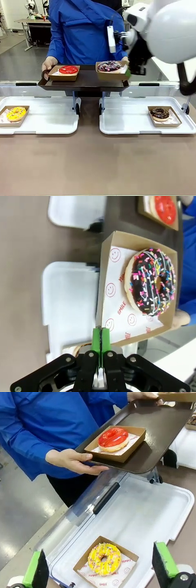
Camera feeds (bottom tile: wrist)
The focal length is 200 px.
**the depth at the yellow donut located at x=104, y=559?
(1) 113.9 cm
(2) 34.9 cm
(3) 76.8 cm
(4) 51.8 cm**
(4) 51.8 cm

**Depth reading at point x=155, y=527?
(1) 56.1 cm
(2) 39.3 cm**
(1) 56.1 cm

**Depth of point x=125, y=466 from the viewer?
(1) 77.8 cm
(2) 48.5 cm
(3) 30.2 cm**
(2) 48.5 cm

**Of point x=125, y=519 and point x=93, y=403, is the latter farther from the camera?
(1) Yes
(2) No**
(1) Yes

**is point x=51, y=513 more distant from the lens than point x=65, y=459
(1) Yes
(2) No**
(1) Yes

**Let me check the distance from point x=51, y=513 to the yellow donut located at x=104, y=559.
(1) 234.5 cm
(2) 167.3 cm**
(2) 167.3 cm

**Find the distance between point x=5, y=400 and the camera.
(1) 59.7 cm
(2) 29.3 cm**
(1) 59.7 cm

